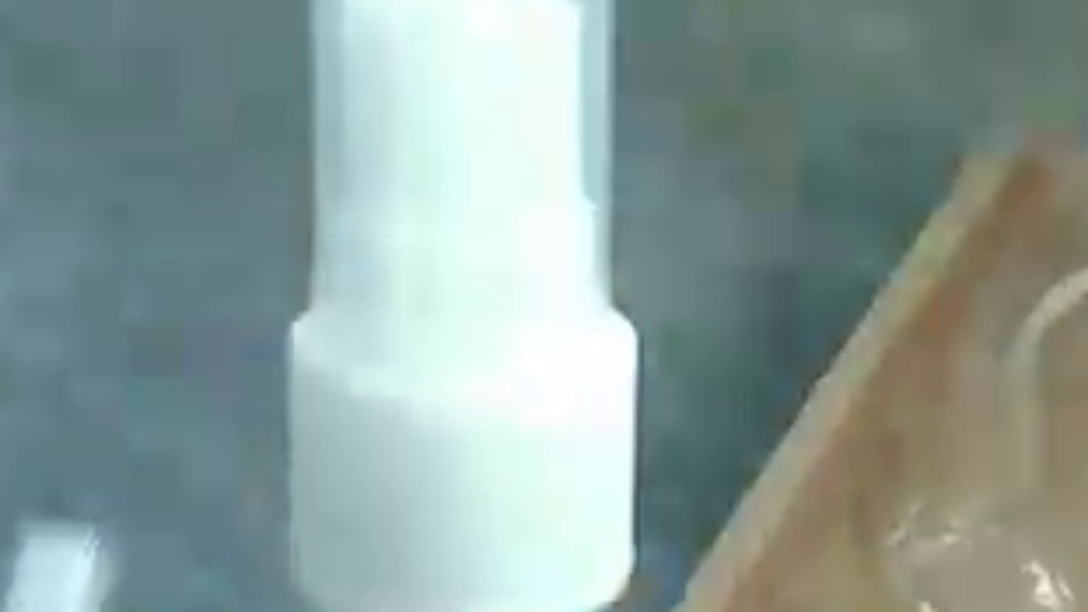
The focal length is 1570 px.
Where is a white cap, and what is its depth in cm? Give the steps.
Position in the image: (467, 365)
Edges: (313, 278), (606, 278)
Size in the image = 606 - 313 = 293 px
Actual size ≈ 1.9 cm
Depth = focal length · actual size / size in the image = 1570 · 1.9 / 293 = 10.2 cm
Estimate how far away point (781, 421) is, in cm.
27.3
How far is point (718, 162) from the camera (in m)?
0.298
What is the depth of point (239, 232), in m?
0.294
